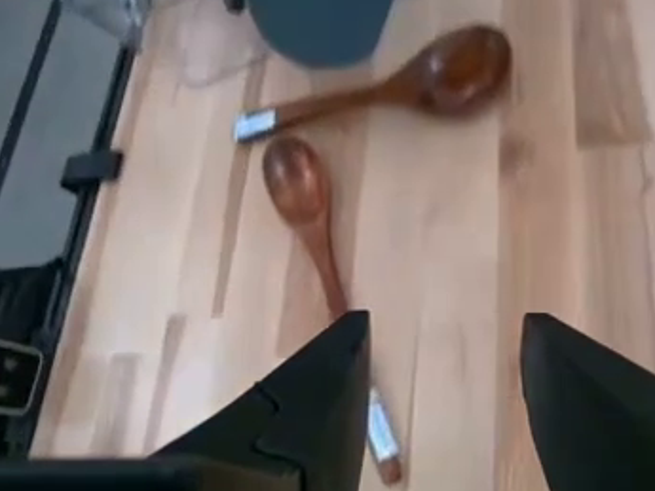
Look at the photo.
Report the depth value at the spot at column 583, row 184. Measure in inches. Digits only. 13
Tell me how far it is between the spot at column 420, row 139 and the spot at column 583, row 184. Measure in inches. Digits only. 4
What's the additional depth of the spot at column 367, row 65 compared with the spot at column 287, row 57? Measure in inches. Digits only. 3
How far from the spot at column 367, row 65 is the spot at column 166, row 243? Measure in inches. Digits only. 7
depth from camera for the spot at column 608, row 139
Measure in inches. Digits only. 13
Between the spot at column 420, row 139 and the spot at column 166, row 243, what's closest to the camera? spot at column 420, row 139
